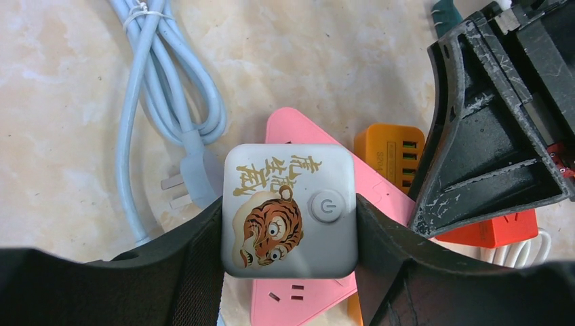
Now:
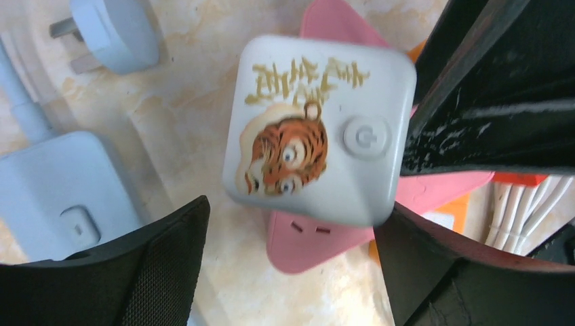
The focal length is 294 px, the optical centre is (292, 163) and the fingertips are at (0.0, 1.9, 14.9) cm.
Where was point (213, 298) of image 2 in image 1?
out of view
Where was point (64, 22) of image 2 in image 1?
[169, 175]
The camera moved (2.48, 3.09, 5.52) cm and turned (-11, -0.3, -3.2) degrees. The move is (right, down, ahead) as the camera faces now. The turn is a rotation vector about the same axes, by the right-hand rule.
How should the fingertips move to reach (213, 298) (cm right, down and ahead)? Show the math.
Same point in image 1: out of view, so can't triangulate
Depth by eye ≈ 17.7 cm
Right of the camera = (x - centre x) · depth / focal length = (213 - 292) · 17.7 / 294 = -4.8 cm
Down from the camera = (y - centre y) · depth / focal length = (298 - 163) · 17.7 / 294 = 8.1 cm
Offset = (right, down, depth) - fingertips = (-4.8, 8.1, 17.7) - (0.0, 1.9, 14.9) = (-4.8, 6.2, 2.8) cm
Between the fingers? no
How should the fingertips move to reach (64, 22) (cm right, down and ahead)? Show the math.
Same point in image 1: (169, 175)
Lens distortion: small
Corrected for the turn = (169, 175) rotated by (11, 0.3, 3.2) degrees = (170, 111)
Parallax in x = 170 - 64 = 106 px
Pixels from centre = 170 - 292 = -122 px
Depth = (focal length · move right - pixels from centre · move ahead) / parallax = (294 · 2.48 - (-122) · 5.52) / 106 = (729.12 - (-673.44)) / 106 = 1402.56 / 106 = 13.2 cm
Right of the camera ≈ -10.4 cm
Down from the camera ≈ -6.4 cm
Offset = (right, down, depth) - fingertips = (-10.4, -6.4, 13.2) - (0.0, 1.9, 14.9) = (-10.4, -8.3, -1.7) cm
Between the fingers? no
